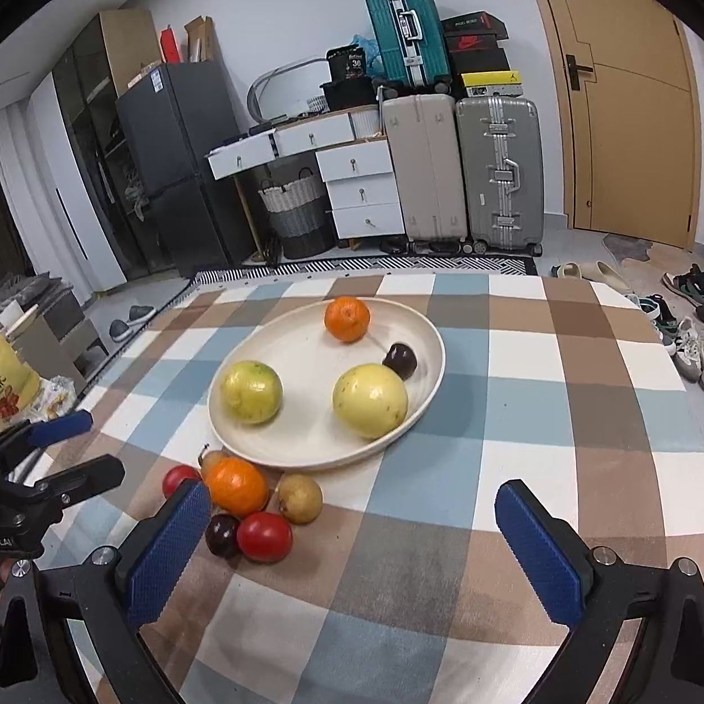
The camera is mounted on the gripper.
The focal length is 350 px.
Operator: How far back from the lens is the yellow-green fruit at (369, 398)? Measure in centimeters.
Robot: 20.8 cm.
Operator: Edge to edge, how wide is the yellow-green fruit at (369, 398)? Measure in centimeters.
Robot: 4.6 cm.
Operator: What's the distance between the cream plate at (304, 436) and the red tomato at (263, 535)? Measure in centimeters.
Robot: 9.3 cm.
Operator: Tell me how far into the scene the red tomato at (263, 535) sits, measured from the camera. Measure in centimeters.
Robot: 17.2 cm.
